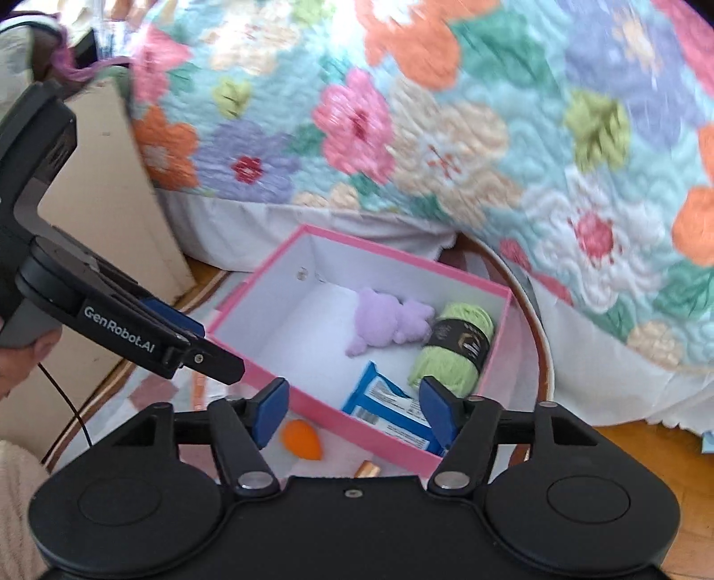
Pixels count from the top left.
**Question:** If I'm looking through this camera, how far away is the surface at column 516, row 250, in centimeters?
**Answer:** 31.9 cm

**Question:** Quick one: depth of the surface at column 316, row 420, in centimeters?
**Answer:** 36.0 cm

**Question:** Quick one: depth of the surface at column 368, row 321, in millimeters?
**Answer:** 434 mm

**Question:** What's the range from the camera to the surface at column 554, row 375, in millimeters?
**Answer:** 333 mm

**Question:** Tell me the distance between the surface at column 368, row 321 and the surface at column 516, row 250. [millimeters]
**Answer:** 206 mm

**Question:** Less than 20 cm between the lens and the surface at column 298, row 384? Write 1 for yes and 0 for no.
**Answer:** 0

